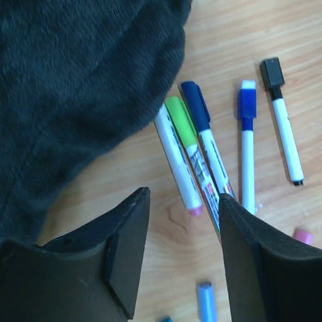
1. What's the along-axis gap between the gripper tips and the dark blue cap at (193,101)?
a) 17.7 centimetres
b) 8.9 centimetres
b)
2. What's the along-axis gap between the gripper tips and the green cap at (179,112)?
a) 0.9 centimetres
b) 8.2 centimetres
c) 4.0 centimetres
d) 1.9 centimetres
b)
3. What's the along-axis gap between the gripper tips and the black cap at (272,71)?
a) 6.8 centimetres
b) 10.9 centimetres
b)
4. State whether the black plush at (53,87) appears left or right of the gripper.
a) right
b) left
b)
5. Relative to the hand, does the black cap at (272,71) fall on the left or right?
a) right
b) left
a)
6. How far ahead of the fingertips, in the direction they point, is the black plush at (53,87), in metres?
0.014 metres
